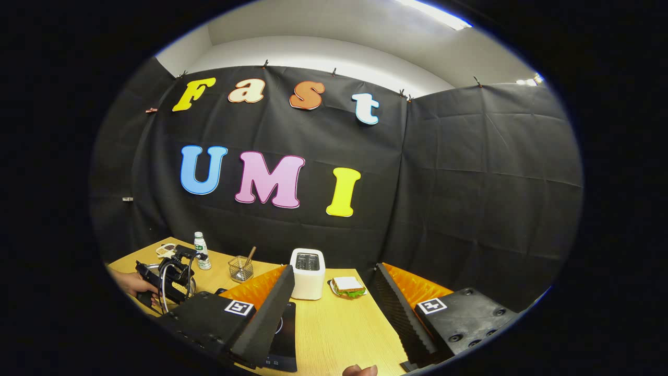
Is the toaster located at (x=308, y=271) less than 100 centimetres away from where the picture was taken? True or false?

True

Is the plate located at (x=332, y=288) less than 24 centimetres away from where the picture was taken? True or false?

False

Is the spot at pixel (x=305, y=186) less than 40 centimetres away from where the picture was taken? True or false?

False

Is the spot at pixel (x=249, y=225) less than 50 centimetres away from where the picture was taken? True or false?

False

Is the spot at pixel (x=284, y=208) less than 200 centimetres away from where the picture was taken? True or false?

True

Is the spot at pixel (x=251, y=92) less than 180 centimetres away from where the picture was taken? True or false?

True

